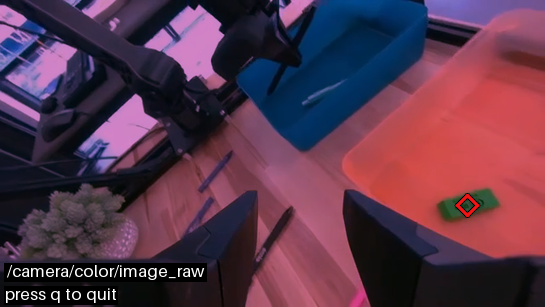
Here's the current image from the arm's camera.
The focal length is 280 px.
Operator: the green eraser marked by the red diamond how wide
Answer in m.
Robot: 0.021
